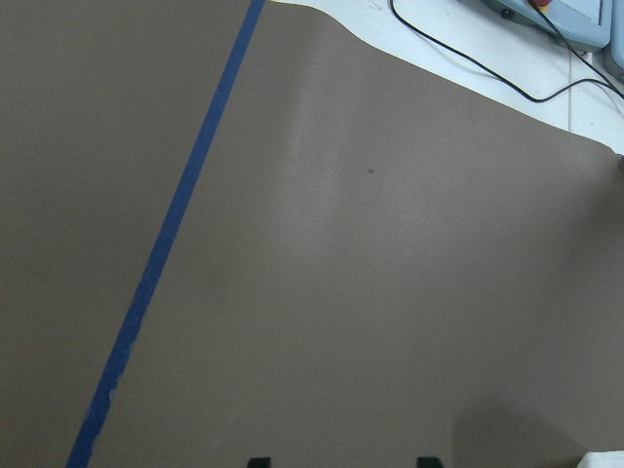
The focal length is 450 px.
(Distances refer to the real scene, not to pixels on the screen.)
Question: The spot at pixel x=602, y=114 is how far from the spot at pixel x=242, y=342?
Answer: ~59.5 cm

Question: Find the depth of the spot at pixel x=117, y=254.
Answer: ~26.9 cm

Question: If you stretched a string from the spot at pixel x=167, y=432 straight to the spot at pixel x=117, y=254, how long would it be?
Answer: ~10.5 cm

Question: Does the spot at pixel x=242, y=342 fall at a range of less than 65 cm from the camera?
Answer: yes

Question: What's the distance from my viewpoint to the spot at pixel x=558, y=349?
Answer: ~34.3 cm

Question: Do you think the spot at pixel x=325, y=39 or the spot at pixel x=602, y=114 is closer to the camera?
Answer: the spot at pixel x=325, y=39

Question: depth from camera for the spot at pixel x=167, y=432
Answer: ~24.8 cm

